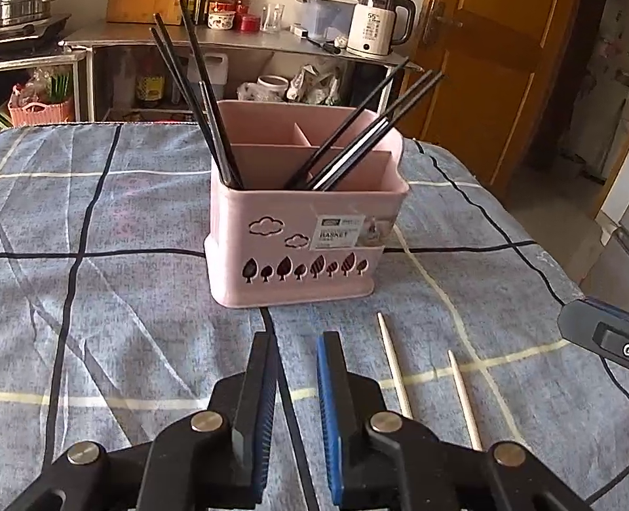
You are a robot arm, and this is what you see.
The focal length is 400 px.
* **range to the surface at (x=194, y=428):** 8 cm
* **the surface at (x=568, y=69) depth:** 247 cm
* **the surface at (x=196, y=23) depth (from camera):** 133 cm
* **estimated 3D distance, the surface at (x=238, y=331) to the surface at (x=196, y=23):** 145 cm
* **the surface at (x=478, y=77) depth value:** 147 cm
